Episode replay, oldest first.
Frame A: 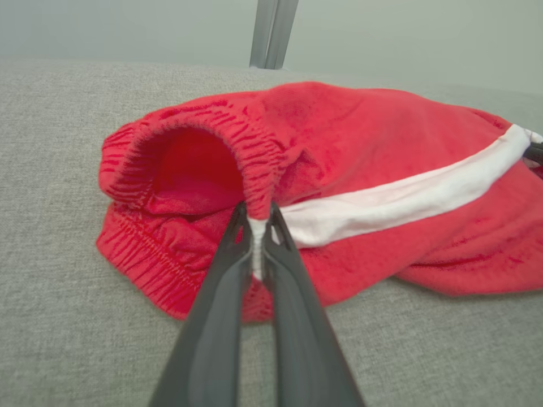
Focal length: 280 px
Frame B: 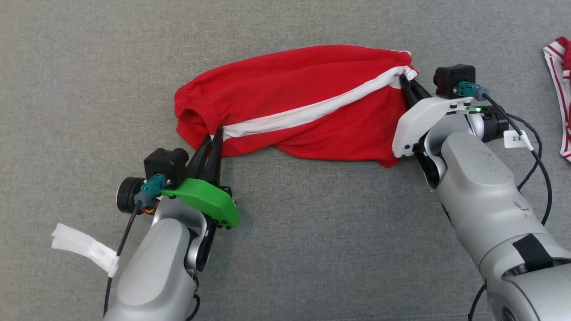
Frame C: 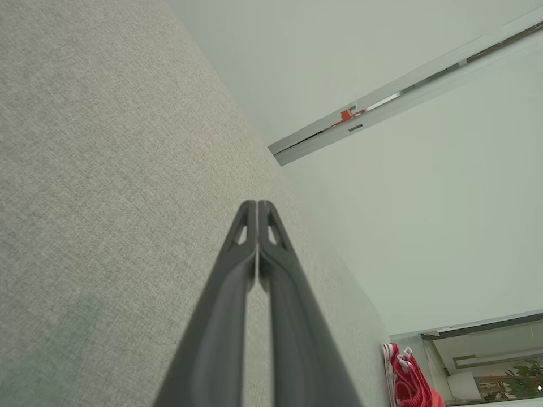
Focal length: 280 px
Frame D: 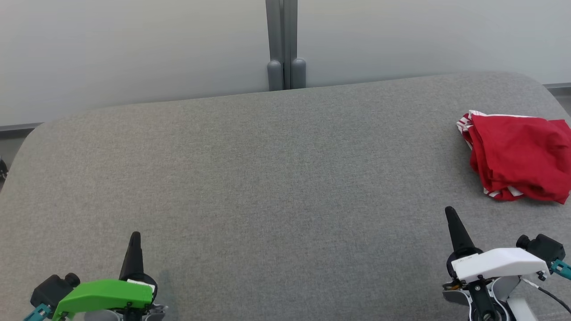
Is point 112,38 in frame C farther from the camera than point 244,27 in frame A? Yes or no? no
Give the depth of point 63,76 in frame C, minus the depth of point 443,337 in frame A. 1.2 inches
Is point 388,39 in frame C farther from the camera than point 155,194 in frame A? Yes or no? yes
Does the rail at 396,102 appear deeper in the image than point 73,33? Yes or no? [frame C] yes
